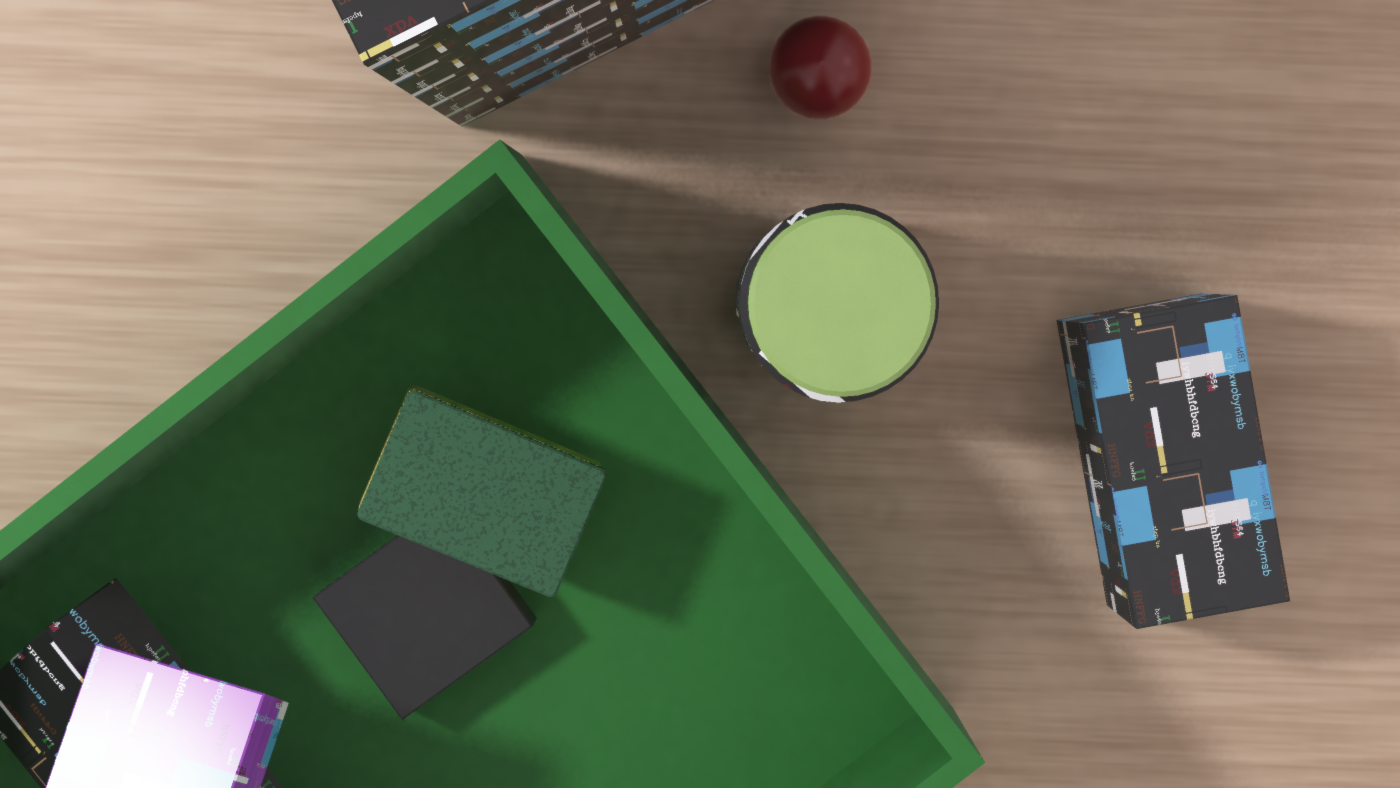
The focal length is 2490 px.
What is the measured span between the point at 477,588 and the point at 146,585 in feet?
0.480

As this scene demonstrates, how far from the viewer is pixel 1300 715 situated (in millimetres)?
1067

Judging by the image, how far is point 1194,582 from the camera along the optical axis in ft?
3.247

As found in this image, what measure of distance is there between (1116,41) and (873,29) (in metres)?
0.103

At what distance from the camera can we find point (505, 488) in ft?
3.282

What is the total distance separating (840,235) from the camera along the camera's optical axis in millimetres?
919

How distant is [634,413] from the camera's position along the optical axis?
1.058 meters

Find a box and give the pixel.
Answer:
[1173,459]

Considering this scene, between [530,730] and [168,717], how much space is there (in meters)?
0.177

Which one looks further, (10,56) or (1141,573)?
(10,56)

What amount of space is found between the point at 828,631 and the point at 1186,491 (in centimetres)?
16.9

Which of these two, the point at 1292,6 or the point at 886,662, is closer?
the point at 886,662

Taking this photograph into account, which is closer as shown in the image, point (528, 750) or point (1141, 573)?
point (1141, 573)

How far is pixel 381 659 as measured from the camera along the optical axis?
103.6 centimetres

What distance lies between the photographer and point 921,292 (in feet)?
3.017

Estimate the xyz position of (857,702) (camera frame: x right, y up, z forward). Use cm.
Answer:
(6.7, -13.2, 106.4)

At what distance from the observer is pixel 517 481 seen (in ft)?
3.282

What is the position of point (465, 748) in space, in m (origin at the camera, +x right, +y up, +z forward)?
(-0.100, -0.152, 1.065)
